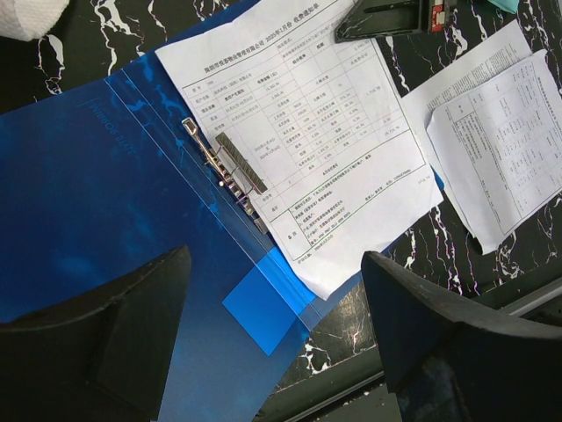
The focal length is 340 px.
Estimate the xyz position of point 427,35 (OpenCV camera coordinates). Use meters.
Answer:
(0.195, -0.241, 0.457)

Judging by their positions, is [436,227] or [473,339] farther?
[436,227]

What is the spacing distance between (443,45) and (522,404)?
522mm

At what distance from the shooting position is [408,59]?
17.40 inches

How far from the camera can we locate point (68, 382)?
64mm

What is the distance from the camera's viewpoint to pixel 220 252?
329mm

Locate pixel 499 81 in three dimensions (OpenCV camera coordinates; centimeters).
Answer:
(32.3, -19.8, 50.4)

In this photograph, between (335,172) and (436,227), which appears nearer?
(335,172)

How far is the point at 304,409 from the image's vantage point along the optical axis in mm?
356

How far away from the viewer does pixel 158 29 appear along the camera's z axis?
1.070 feet

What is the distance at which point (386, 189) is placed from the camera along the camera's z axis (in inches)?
16.05

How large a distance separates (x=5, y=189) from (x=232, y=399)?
261 millimetres

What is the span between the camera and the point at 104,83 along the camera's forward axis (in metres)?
0.304

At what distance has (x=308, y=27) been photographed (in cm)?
38.6

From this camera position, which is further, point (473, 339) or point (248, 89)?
point (248, 89)

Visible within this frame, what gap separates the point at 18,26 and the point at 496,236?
0.562 meters

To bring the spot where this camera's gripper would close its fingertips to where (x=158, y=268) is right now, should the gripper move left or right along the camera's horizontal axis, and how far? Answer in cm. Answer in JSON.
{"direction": "left", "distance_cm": 3.9}

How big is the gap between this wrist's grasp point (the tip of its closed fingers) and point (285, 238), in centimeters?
20.5

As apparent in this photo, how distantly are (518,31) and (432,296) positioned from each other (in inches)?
24.76

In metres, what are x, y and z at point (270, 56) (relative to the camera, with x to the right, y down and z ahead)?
(-0.012, -0.169, 0.365)

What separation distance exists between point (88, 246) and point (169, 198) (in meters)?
0.079

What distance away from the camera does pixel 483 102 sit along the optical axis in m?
0.488

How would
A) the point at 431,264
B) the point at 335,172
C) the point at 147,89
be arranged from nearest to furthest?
the point at 147,89
the point at 335,172
the point at 431,264

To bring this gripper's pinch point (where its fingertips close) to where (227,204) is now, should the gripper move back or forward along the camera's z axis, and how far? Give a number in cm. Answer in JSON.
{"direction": "forward", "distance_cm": 18.8}

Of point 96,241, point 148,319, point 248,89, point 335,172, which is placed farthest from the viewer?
point 335,172

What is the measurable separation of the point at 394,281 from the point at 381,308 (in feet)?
0.061

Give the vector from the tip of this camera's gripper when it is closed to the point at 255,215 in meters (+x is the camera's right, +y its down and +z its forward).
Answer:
(-0.025, -0.018, 0.196)
